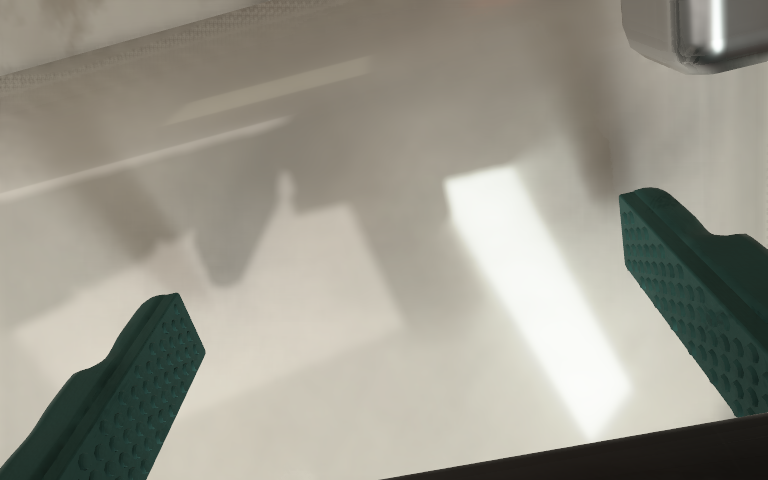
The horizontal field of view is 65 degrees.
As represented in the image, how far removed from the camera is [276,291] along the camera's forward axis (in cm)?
17.6

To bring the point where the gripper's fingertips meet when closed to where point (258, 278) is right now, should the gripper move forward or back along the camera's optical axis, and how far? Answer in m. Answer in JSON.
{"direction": "forward", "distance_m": 0.022}

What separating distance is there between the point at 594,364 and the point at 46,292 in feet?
0.547

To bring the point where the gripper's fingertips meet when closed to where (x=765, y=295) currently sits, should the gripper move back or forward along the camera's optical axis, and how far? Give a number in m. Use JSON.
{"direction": "back", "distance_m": 0.058}

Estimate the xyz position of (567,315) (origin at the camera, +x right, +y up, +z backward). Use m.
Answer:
(0.054, -0.022, -0.178)

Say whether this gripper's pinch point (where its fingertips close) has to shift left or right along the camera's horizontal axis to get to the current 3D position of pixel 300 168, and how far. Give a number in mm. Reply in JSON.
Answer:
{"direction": "left", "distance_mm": 26}

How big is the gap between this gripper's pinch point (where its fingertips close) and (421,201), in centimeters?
2.4

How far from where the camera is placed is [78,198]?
165 mm

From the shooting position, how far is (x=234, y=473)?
208 mm

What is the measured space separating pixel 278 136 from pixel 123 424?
0.254 ft

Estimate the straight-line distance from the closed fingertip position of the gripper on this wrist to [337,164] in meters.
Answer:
0.034

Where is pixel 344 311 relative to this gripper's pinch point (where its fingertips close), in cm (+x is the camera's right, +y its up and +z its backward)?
(-1.5, -1.2, -2.6)

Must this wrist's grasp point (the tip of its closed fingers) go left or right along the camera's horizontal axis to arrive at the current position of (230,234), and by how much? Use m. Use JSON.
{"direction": "left", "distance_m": 0.047}

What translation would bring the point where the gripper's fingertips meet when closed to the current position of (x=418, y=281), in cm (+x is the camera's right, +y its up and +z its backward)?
(0.6, -0.2, -2.1)

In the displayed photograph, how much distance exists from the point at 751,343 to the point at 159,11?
157 millimetres

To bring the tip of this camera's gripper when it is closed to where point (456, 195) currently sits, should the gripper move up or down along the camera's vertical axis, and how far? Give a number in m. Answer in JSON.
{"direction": "up", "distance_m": 0.022}

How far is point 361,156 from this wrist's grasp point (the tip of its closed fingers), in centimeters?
3.4

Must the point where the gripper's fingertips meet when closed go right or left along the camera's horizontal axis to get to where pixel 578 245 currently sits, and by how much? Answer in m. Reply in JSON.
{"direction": "right", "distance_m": 0.051}

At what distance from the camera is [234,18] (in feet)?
0.522

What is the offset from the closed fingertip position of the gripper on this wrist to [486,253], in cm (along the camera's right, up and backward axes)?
(2.5, 0.6, -1.7)
